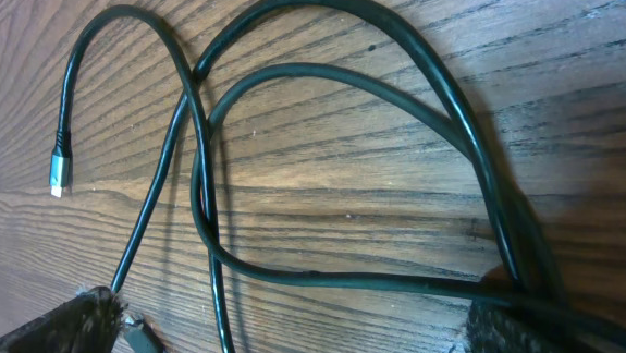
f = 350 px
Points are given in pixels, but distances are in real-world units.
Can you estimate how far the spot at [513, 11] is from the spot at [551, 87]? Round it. 2 centimeters
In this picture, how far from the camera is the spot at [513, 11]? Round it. 8 centimeters
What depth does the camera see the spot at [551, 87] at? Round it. 8 centimeters
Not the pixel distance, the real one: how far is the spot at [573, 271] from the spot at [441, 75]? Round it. 6 centimeters
